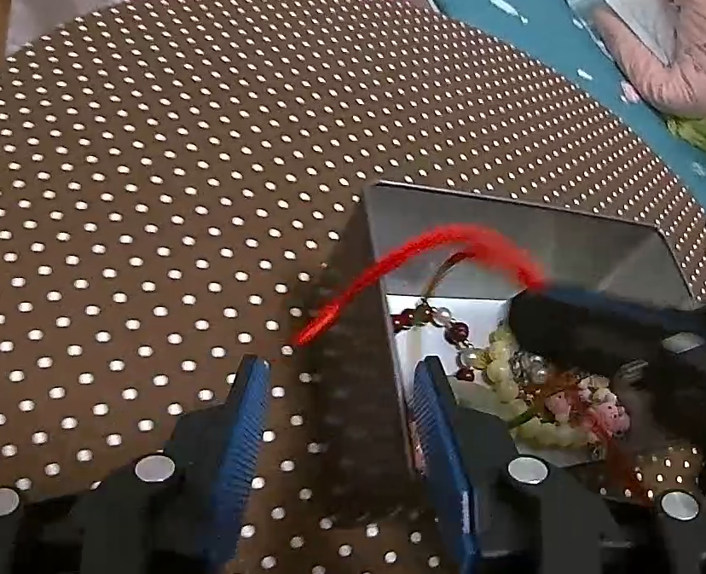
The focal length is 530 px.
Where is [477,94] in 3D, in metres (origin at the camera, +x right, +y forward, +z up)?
(0.087, 0.339, 0.132)

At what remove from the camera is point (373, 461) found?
13.3 cm

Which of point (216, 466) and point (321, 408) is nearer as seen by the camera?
point (216, 466)

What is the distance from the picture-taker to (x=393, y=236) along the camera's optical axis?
17.9cm

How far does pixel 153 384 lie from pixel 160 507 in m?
0.106

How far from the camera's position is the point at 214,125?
9.56 inches

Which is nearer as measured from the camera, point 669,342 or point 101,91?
point 669,342

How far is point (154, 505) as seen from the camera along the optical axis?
7.0 cm

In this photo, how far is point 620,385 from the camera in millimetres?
107

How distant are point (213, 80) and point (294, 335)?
6.04 inches

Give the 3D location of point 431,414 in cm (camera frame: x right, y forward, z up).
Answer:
(1.6, 10.5, -2.6)

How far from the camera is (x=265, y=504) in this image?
0.529 ft

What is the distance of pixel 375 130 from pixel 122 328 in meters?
0.175

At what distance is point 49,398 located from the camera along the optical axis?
6.02 inches

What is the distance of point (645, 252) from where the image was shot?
0.208 metres

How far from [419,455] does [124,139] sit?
0.193 meters

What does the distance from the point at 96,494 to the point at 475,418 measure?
69 millimetres

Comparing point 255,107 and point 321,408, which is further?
point 255,107

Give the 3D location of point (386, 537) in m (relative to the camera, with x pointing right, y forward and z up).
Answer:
(0.012, 0.167, -0.087)

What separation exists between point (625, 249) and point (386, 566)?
0.536 feet

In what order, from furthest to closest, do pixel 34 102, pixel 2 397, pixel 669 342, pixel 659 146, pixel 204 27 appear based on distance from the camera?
pixel 659 146 → pixel 204 27 → pixel 34 102 → pixel 2 397 → pixel 669 342

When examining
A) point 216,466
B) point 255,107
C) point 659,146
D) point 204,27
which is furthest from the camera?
point 659,146

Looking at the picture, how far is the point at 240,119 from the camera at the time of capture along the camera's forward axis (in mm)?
251
